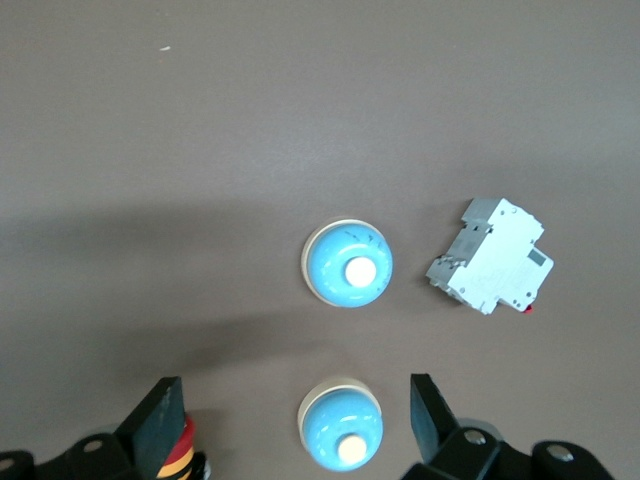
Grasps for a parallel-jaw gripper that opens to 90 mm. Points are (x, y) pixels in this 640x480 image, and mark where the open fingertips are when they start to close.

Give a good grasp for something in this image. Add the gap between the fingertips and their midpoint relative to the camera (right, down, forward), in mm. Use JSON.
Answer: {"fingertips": [[310, 311], [377, 212]], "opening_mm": 85, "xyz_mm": [16, 14, 278]}

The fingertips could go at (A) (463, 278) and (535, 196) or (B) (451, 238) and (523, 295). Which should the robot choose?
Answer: B

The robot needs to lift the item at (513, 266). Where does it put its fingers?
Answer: [[424, 287], [485, 191]]

